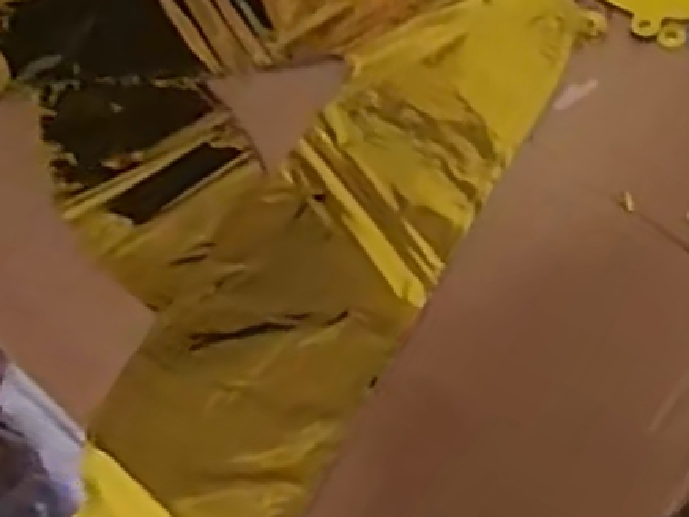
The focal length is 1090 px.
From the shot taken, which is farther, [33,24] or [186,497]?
[33,24]

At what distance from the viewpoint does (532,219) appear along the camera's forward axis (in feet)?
1.720

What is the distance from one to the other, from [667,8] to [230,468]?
329mm

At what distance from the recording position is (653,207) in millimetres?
516

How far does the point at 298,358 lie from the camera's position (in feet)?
1.684

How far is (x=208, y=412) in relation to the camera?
19.50 inches

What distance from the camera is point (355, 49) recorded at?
23.31 inches

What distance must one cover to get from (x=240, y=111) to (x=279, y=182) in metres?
0.055

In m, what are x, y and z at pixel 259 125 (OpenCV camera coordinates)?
(-0.043, -0.070, 0.584)

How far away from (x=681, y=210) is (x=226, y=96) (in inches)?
9.80

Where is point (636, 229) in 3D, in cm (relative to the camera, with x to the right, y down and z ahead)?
(14.0, -1.4, 51.3)

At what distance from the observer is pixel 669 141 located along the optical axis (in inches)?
21.13

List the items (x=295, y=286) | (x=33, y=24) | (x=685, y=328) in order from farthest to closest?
(x=33, y=24), (x=295, y=286), (x=685, y=328)

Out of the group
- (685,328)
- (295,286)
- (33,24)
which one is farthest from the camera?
(33,24)

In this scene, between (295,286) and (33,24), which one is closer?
(295,286)

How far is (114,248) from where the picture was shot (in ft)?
1.833

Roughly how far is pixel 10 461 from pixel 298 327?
0.635 meters

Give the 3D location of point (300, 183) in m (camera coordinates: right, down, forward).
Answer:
(-0.021, -0.038, 0.560)

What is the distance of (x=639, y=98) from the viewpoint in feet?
1.811

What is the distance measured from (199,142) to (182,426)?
0.538 ft

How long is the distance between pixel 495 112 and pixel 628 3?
0.100 m

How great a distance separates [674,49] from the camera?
56.4cm
